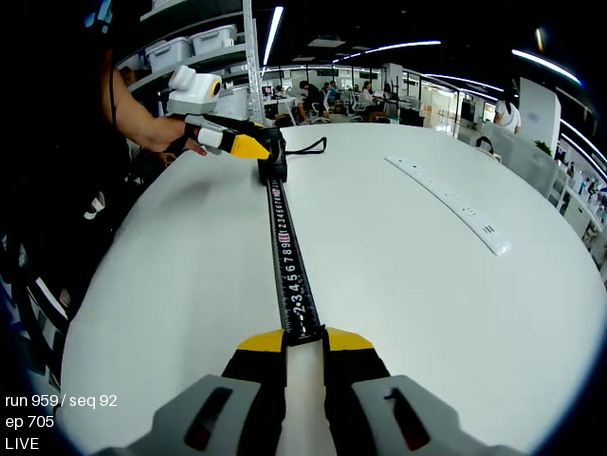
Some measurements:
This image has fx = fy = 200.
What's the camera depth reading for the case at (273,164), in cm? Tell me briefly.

Estimated at 28.4 cm.

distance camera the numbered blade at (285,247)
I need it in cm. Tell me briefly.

It's 18.4 cm away.

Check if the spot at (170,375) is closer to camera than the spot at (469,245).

Yes

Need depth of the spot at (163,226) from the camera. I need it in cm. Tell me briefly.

Maybe 24.1 cm.

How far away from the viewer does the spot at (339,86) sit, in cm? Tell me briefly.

That's 483.3 cm.

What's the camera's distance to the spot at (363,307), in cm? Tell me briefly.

That's 14.2 cm.

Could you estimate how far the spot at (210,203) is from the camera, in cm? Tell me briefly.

It's 27.6 cm away.

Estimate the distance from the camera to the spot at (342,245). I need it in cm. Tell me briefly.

It's roughly 19.4 cm from the lens.

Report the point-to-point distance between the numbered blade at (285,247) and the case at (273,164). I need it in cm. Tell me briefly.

It comes to 15.5 cm.

